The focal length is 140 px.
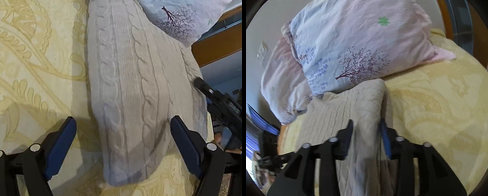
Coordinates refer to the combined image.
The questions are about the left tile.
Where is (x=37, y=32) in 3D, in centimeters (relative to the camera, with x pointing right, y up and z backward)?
(-8.1, 6.0, -11.1)

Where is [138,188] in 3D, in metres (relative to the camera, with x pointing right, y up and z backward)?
(0.020, -0.111, -0.149)

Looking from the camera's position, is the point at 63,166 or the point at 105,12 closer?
the point at 63,166

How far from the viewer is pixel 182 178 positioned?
229mm

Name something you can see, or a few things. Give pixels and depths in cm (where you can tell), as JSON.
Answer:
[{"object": "yellow patterned bedspread", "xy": [8, 51], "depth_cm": 8.8}, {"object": "beige cable-knit garment", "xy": [131, 74]}]

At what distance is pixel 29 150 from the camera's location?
6.9 cm

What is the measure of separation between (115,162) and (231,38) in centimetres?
179.5

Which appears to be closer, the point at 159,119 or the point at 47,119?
the point at 47,119

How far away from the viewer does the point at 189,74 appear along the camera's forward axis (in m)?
0.238

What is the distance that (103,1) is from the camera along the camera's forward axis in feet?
0.450

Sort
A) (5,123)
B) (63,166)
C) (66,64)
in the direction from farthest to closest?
(66,64)
(63,166)
(5,123)

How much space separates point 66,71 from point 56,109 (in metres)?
0.039

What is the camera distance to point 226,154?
0.210ft

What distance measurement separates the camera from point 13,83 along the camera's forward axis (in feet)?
0.293

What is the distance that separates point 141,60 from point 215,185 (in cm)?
11.4

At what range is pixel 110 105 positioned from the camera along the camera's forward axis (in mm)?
112

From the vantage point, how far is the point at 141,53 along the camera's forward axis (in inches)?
5.08

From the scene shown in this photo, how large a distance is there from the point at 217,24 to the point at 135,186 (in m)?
1.727
